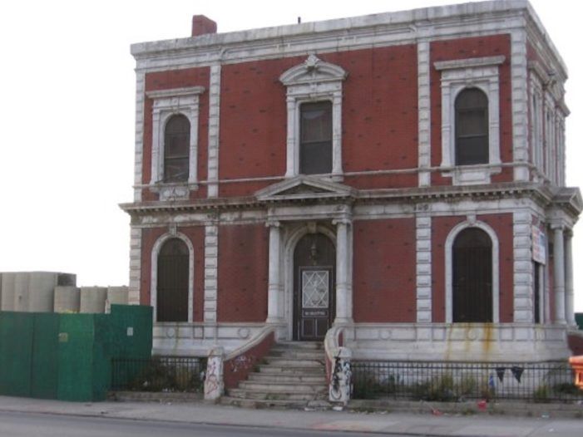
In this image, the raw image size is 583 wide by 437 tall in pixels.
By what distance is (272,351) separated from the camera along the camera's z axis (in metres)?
28.7

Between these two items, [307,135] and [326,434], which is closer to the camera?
[326,434]

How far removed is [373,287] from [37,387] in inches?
410

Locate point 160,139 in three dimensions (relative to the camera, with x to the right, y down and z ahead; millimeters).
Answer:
(-4501, -2720, 32502)

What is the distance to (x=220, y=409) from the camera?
24610 mm

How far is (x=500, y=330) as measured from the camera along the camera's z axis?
2698cm

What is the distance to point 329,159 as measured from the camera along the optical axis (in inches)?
1190

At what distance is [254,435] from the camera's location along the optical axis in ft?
63.2

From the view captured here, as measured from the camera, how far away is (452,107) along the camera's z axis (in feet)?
93.4

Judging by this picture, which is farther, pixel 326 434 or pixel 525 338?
pixel 525 338

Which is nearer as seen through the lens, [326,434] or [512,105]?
[326,434]

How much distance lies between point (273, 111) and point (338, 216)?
4.59 m

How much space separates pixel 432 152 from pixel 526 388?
7.48 m

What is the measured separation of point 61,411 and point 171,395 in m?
3.44

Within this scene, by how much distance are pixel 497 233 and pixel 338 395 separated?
691 centimetres

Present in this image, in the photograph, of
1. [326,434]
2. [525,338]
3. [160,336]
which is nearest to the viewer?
[326,434]

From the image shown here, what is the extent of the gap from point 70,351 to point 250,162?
27.7ft

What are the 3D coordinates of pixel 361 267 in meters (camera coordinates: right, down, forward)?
(2.14, 1.51, 29.05)

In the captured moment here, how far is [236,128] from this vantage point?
31.5m

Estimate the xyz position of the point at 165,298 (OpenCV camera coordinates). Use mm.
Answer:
(-4200, 2684, 31736)

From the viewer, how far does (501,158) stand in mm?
27700

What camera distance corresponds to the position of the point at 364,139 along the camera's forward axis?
29530 millimetres

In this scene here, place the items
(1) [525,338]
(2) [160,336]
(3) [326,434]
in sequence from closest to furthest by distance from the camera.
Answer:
(3) [326,434] → (1) [525,338] → (2) [160,336]
